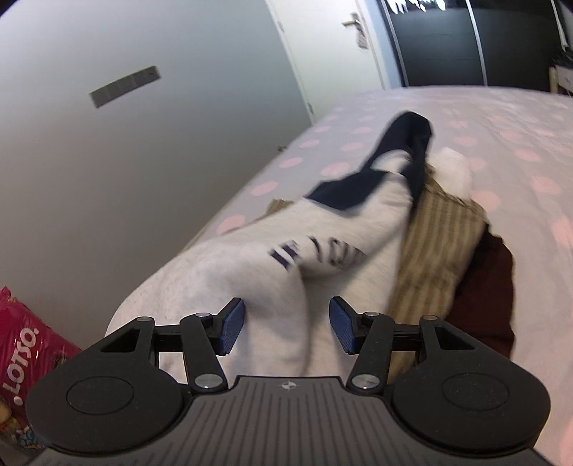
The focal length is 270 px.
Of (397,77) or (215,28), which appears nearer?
(215,28)

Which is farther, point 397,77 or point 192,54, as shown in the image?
point 397,77

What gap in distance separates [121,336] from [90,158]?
4.135 feet

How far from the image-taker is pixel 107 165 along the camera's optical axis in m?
1.01

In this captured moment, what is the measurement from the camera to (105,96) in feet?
2.99

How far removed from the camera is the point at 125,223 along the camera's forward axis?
1.14 m

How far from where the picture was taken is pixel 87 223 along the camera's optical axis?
0.97 m

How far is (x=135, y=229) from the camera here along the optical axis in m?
1.19

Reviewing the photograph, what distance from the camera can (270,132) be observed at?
196.2 centimetres

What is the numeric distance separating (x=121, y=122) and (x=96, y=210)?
43.9 cm

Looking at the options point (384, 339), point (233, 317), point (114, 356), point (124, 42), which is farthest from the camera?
point (124, 42)

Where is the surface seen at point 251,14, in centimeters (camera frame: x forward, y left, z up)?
(155.4, 29.2, 178.7)

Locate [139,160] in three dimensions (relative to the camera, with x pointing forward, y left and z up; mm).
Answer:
(1154, 746, 394)

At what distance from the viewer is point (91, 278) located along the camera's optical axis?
100.8 centimetres

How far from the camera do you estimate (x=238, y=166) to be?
1.73 meters

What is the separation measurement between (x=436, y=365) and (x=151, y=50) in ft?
5.34

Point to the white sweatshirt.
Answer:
(229, 265)

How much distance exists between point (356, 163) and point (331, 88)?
1965 mm
